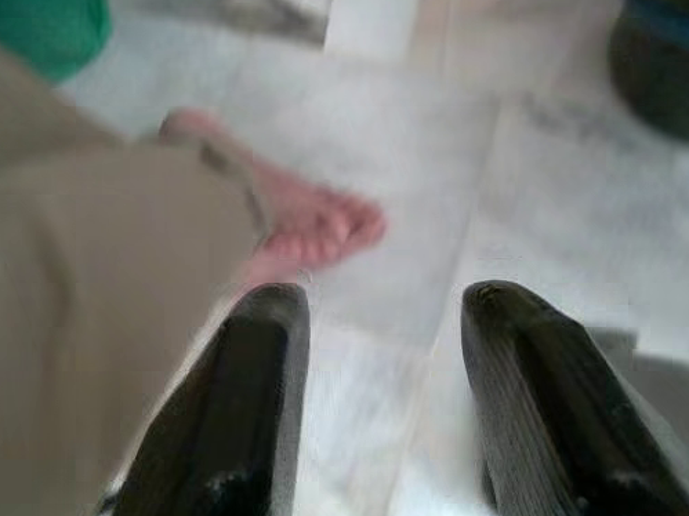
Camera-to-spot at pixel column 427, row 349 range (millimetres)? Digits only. 647
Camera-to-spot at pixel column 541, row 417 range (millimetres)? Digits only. 64
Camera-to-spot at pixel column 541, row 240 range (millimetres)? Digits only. 644
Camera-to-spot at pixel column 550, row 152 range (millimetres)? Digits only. 658
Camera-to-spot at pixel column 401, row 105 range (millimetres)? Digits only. 701
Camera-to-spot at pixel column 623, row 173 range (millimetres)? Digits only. 639
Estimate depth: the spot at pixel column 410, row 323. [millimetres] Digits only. 656
